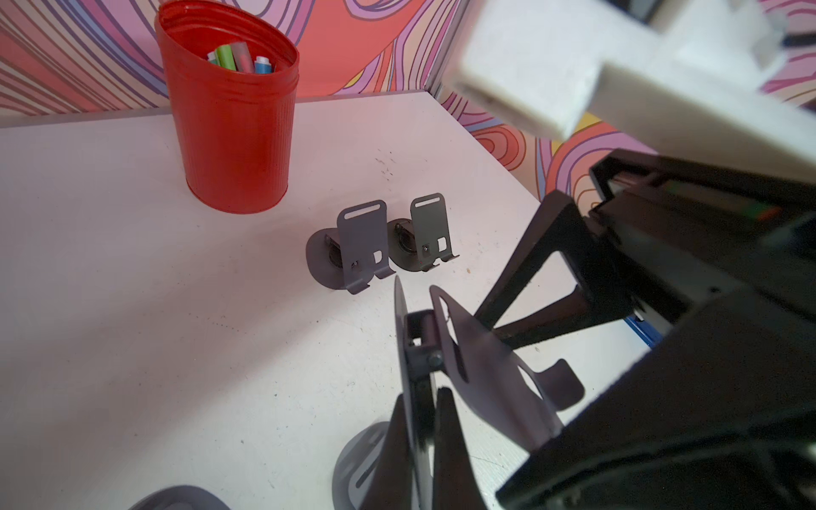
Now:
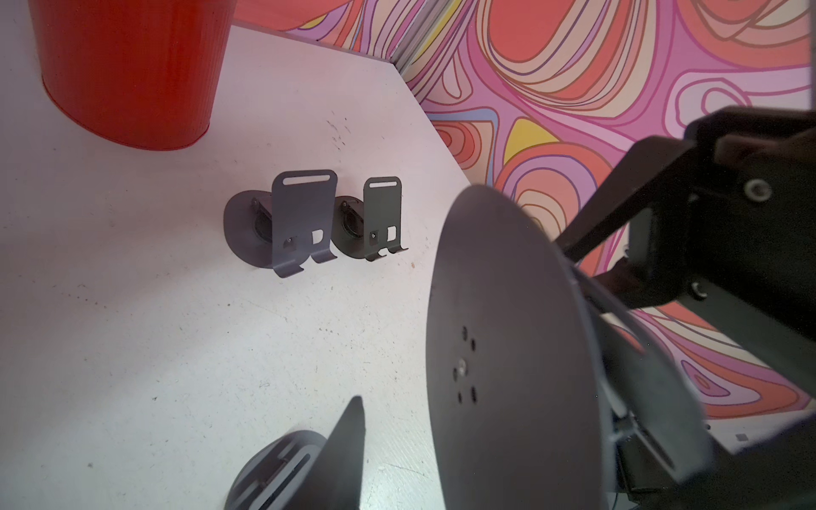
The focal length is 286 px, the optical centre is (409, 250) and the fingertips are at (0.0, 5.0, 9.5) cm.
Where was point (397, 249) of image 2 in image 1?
[449, 257]
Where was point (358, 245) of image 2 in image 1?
[413, 260]
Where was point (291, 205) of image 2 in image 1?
[353, 234]
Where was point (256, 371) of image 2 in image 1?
[344, 372]
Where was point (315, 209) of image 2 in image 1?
[372, 234]
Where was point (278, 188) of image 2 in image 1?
[341, 223]
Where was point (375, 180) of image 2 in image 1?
[419, 200]
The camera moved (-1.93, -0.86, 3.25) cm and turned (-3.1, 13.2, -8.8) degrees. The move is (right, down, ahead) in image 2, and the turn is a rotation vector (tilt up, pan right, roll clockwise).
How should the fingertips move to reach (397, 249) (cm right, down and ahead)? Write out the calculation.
Match in image 1: (449, 257)
Lens distortion: small
With the camera's turn undone = (449, 257) rotated by (3.1, -13.2, 8.8) degrees = (383, 242)
Parallax in x = 383 - 397 = -14 px
Pixels from centre = 383 - 409 = -26 px
Depth = (focal length * move right - pixels from centre * move ahead) / parallax = (286 * (-1.93) - (-26) * 3.25) / (-14) = (-551.98 - (-84.5)) / (-14) = -467.48 / (-14) = 33.4 cm
Right of the camera = (x - centre x) * depth / focal length = (397 - 409) * 33.4 / 286 = -1.4 cm
Down from the camera = (y - centre y) * depth / focal length = (249 - 250) * 33.4 / 286 = -0.1 cm
Offset = (right, down, depth) - fingertips = (-1.4, -0.1, 33.4) - (0.0, 5.0, 9.5) = (-1.4, -5.1, 23.9) cm
Would closing now pinch that exact spot? no
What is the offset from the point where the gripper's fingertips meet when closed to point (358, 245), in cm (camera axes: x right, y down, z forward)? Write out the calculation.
Match in image 1: (413, 260)
Lens distortion: small, but non-square pixels can throw off triangulation
Depth: about 34.8 cm
Right of the camera = (x - centre x) * depth / focal length = (358 - 409) * 34.8 / 286 = -6.2 cm
Down from the camera = (y - centre y) * depth / focal length = (245 - 250) * 34.8 / 286 = -0.6 cm
Offset = (right, down, depth) - fingertips = (-6.2, -0.6, 34.8) - (0.0, 5.0, 9.5) = (-6.2, -5.6, 25.3) cm
Would closing now pinch that exact spot? no
